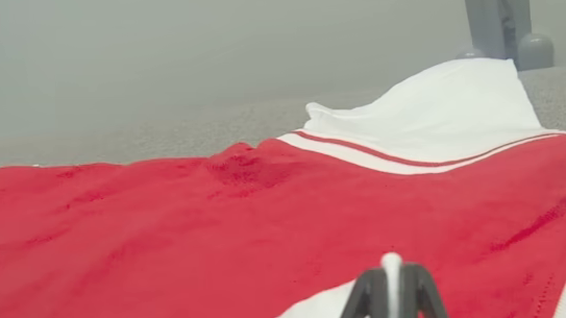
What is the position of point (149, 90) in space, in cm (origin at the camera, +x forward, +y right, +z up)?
(82.5, -18.9, 9.6)

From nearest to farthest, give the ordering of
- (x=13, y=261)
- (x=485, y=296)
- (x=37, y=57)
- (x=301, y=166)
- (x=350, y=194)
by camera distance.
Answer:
(x=485, y=296)
(x=350, y=194)
(x=301, y=166)
(x=13, y=261)
(x=37, y=57)

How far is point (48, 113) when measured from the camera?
94.1 centimetres

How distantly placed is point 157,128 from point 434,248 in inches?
11.26

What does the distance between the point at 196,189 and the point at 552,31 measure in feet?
1.503

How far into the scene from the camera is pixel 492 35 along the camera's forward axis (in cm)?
58.1

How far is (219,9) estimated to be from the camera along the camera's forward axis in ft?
2.271

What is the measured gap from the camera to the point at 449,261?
180 mm

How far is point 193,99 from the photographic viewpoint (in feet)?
2.630

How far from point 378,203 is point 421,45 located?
44.2 centimetres

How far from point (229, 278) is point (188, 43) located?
56.5 centimetres

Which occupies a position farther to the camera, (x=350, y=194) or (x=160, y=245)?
(x=160, y=245)

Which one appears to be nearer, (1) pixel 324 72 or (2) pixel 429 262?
(2) pixel 429 262

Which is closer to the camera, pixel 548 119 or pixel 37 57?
pixel 548 119

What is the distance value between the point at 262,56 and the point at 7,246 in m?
0.449

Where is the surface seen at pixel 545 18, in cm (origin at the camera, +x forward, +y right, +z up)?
(54.9, 28.6, 15.7)

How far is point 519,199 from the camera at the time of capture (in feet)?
0.604

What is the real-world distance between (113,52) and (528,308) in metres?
0.747

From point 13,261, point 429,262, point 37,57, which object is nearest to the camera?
point 429,262

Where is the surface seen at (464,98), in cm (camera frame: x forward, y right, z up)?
(27.5, 9.7, 3.4)

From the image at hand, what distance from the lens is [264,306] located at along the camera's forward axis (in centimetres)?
20.3

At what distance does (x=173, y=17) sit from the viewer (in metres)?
0.725

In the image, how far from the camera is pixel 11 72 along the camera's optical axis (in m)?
0.906
